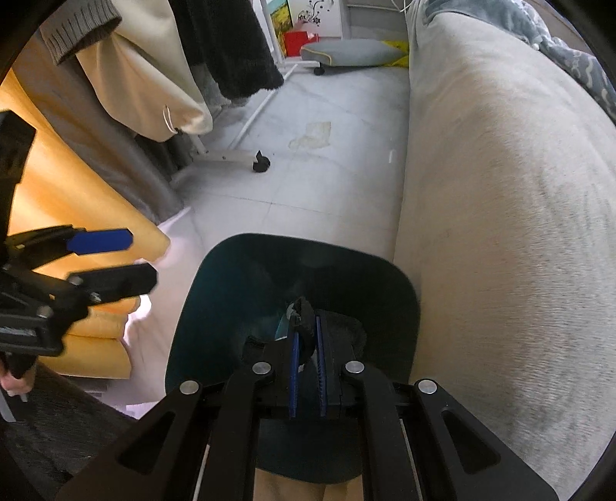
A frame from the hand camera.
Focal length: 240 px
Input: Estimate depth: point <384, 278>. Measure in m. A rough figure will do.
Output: Around 0.21 m.
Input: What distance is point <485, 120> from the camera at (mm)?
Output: It's about 126 mm away.
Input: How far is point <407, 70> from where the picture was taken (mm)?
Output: Its depth is about 797 mm.
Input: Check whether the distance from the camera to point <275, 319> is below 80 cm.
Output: Yes.
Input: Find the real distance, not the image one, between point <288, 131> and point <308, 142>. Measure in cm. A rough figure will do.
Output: approx 9 cm
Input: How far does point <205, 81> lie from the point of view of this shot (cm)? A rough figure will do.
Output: The depth is 36 cm.
